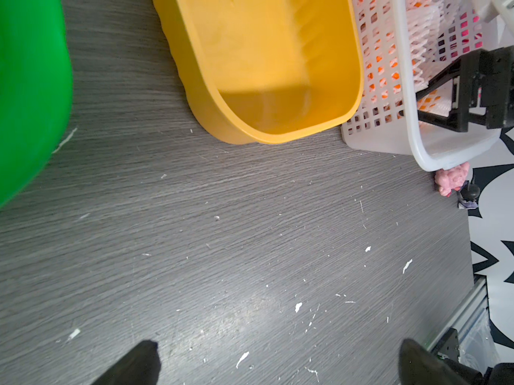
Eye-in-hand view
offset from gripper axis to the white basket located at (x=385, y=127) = Right by 4.4 inches / up by 1.9 inches.
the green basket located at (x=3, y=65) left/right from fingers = Left by 3.3 inches.
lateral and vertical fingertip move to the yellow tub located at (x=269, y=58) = Left by 0.1 inches / up by 4.2 inches.
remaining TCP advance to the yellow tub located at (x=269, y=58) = 8.7 inches.
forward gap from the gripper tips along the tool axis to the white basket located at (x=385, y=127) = 7.5 inches.
